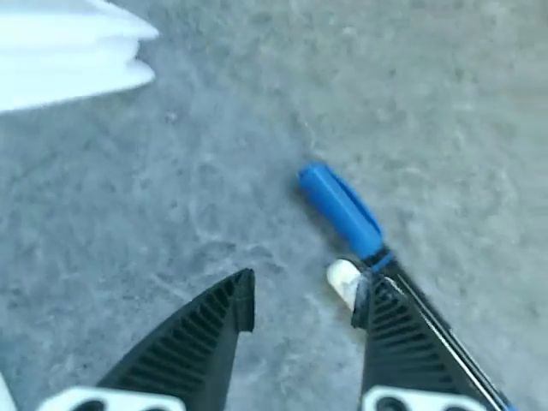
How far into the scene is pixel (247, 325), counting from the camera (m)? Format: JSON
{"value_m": 0.120}
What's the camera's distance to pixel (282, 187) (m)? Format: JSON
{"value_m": 0.156}
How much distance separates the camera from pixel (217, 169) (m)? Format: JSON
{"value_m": 0.153}
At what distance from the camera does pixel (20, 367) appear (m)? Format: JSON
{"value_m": 0.130}
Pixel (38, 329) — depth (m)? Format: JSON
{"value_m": 0.133}
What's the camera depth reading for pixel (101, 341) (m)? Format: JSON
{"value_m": 0.136}
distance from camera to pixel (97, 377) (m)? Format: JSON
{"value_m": 0.134}
